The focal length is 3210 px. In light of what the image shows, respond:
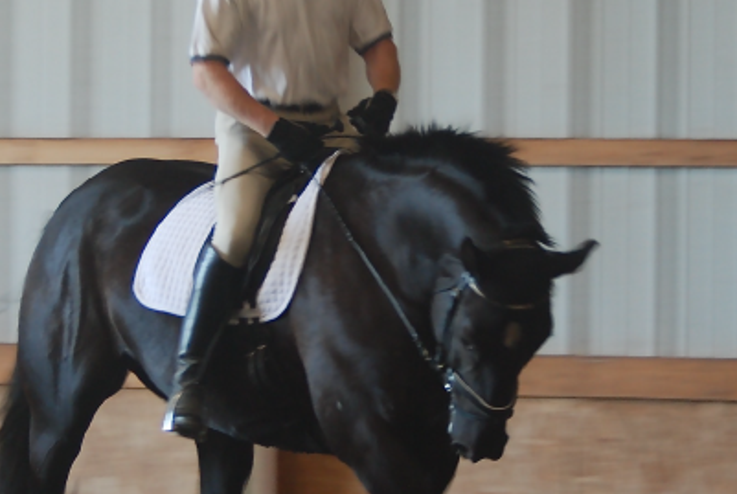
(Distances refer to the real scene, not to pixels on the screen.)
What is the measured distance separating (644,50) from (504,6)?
1.71ft

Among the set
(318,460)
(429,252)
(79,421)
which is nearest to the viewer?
(429,252)

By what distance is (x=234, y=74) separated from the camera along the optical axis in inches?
345

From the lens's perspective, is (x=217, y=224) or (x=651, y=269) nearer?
(x=217, y=224)

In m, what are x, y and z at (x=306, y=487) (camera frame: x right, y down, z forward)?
(-0.22, 0.85, 11.30)

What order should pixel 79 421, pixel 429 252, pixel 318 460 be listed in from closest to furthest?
pixel 429 252 → pixel 79 421 → pixel 318 460

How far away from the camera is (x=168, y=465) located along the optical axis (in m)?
11.4

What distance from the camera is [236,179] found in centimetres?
857

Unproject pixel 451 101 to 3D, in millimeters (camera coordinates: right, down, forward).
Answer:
(290, -509, 11270)

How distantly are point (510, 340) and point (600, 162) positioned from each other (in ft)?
12.1

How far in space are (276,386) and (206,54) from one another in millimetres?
921

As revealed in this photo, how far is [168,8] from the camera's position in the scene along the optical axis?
454 inches

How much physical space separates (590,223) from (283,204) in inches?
105

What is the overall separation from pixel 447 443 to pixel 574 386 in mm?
2786

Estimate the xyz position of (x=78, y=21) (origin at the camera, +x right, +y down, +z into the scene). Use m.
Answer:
(-1.05, -0.82, 11.66)

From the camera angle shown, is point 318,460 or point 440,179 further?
point 318,460

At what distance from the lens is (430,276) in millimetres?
7905

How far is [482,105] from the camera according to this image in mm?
11231

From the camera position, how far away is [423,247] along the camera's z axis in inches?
314

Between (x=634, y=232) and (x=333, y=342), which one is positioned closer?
(x=333, y=342)

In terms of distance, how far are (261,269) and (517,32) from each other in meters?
2.92

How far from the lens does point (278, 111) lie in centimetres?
872

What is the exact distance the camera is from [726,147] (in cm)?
1092
